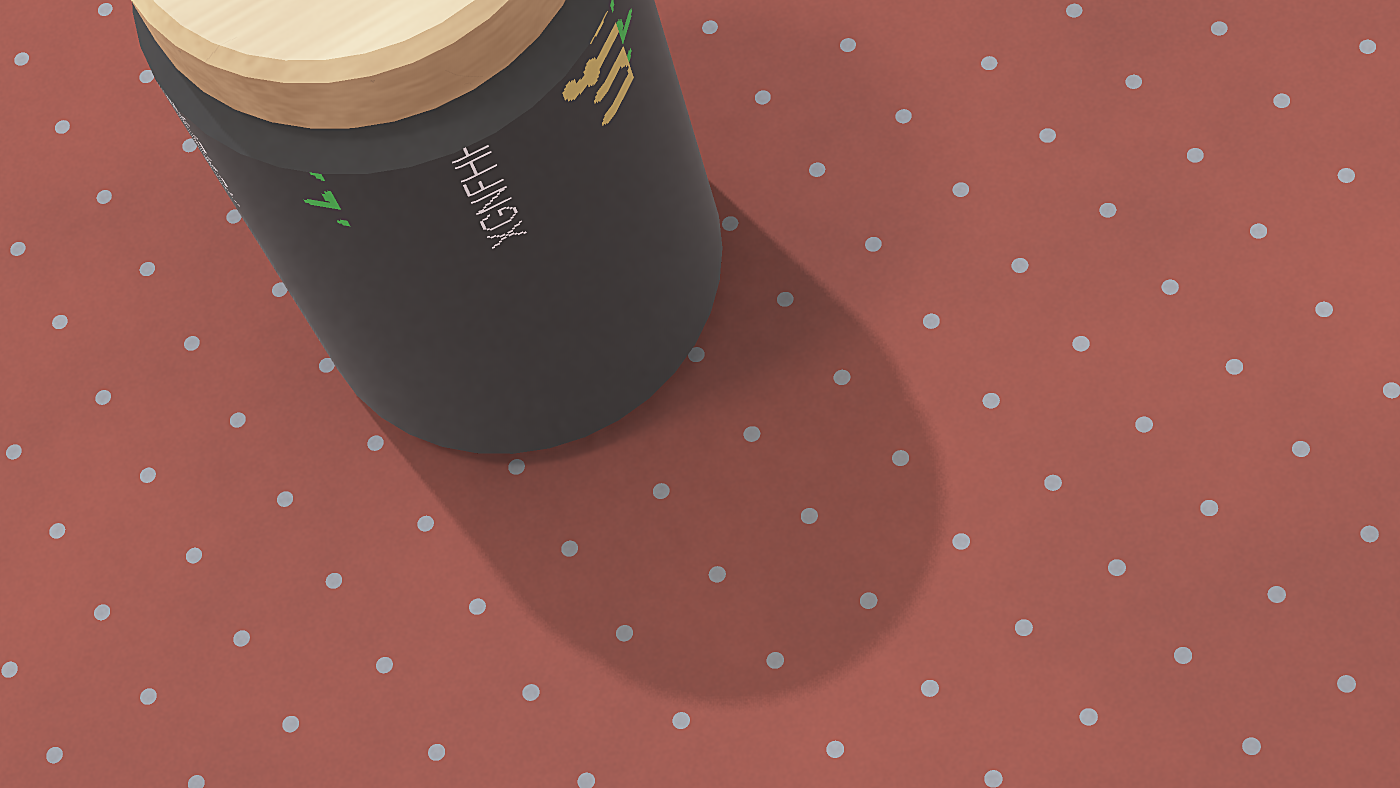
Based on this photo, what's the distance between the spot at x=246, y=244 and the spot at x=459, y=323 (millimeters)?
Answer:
about 83 mm
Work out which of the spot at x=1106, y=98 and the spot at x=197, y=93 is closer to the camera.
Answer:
the spot at x=197, y=93
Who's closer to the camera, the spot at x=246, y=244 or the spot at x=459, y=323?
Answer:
the spot at x=459, y=323
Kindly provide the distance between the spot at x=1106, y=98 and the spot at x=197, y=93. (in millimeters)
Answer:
about 159 mm
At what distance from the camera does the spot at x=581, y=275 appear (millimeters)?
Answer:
about 392 mm
